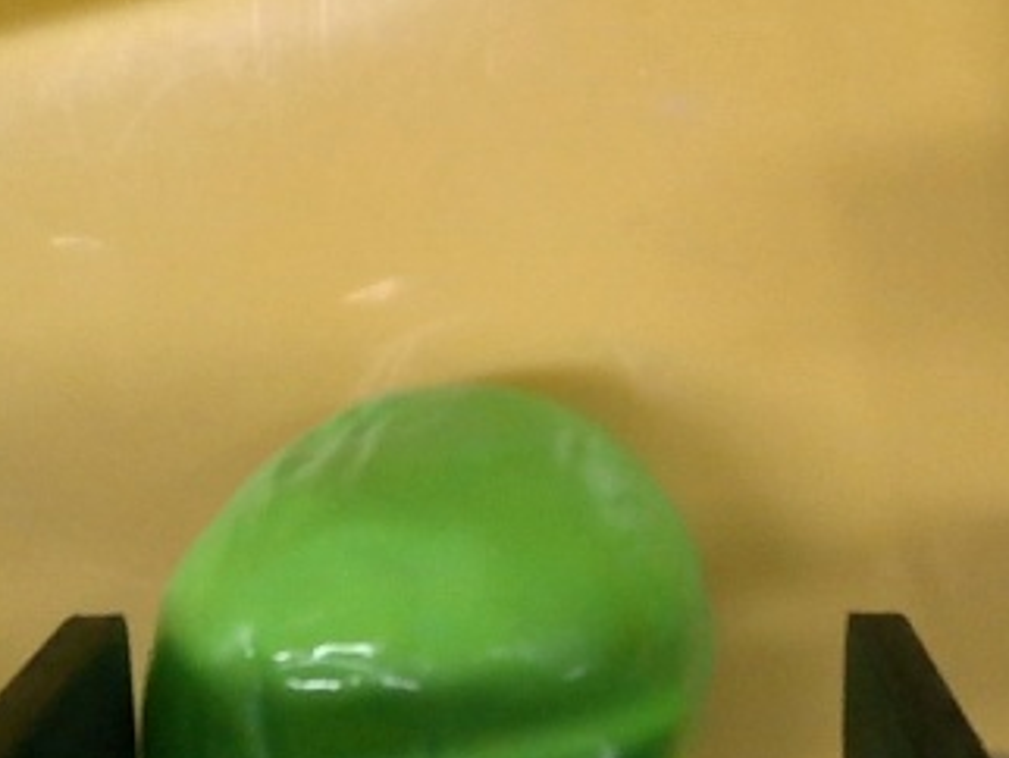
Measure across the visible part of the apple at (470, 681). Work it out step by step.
Physical size ≈ 6.6 cm
Opposite edges: (148, 681), (706, 681)
Size in the image = 706 - 148 = 558 px
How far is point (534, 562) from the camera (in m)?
0.137
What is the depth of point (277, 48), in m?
0.189
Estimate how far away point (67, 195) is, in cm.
19.5
